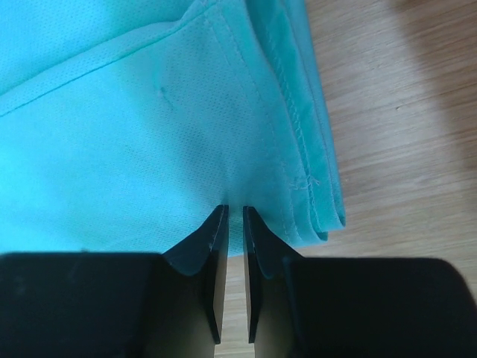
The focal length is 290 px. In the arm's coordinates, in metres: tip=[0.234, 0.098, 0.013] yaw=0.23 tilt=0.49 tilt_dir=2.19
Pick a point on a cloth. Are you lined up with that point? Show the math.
Cloth: at (151, 112)
Where the gripper would land: (234, 212)
Gap right in the picture ≈ -0.038 m
Gap up in the picture ≈ 0.050 m
Picture right, in the arm's axes = (cos(yaw), sin(yaw)) = (cos(0.23), sin(0.23)) = (0.974, 0.228)
Picture up, in the arm's axes = (-sin(yaw), cos(yaw)) = (-0.228, 0.974)
Move = gap right × picture right + gap up × picture up = -0.038 × (0.974, 0.228) + 0.050 × (-0.228, 0.974) = (-0.048, 0.040) m
Target = tip + move = (0.234, 0.098) + (-0.048, 0.040) = (0.186, 0.138) m
Distance to move = √((-0.048)² + 0.040²) = 0.062 m
Lined up (within 0.02 m)? 0.062 ≥ 0.02, so no
